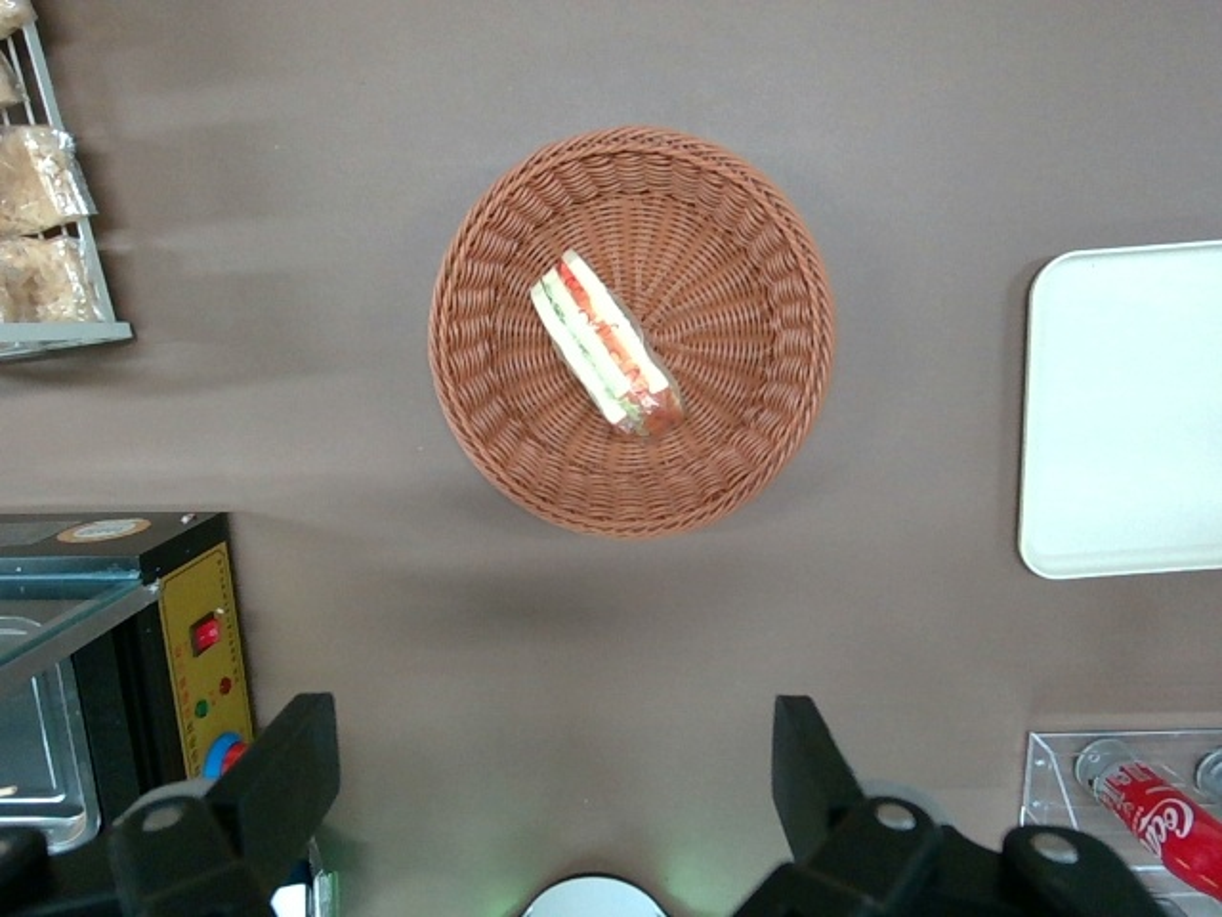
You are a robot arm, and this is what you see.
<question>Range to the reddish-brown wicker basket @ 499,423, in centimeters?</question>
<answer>58.2 centimeters from the camera.</answer>
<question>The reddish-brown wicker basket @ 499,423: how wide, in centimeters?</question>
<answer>Something like 29.3 centimeters.</answer>
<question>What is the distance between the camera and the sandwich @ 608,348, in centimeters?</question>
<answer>The sandwich @ 608,348 sits about 49.1 centimeters away.</answer>
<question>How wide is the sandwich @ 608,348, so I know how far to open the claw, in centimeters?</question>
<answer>Around 5.0 centimeters, I'd say.</answer>
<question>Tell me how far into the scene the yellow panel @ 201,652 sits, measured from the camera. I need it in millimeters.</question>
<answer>Close to 583 millimeters.</answer>
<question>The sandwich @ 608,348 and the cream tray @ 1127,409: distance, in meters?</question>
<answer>I get 0.433 meters.</answer>
